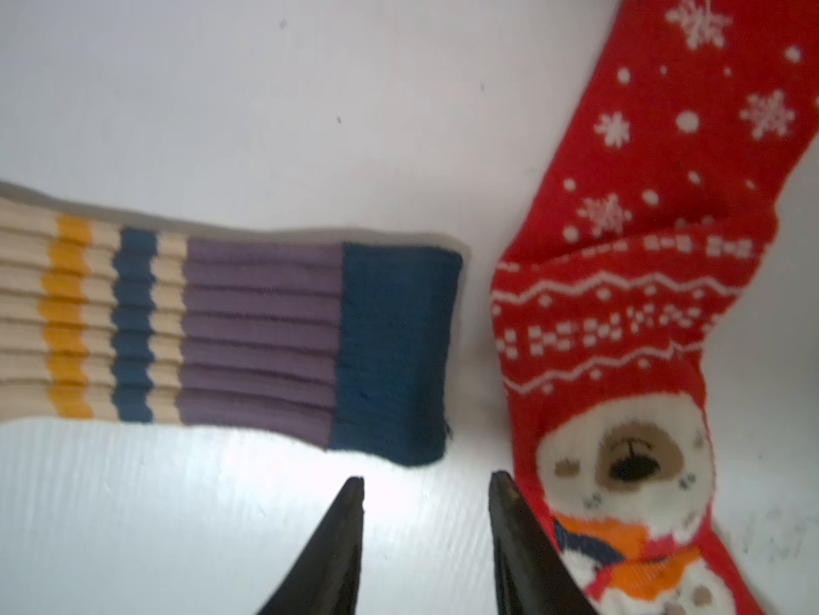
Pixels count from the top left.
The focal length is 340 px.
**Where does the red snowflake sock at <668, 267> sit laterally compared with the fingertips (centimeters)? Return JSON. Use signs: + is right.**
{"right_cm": 8.5}

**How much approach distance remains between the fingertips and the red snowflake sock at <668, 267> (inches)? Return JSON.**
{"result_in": 1.9}

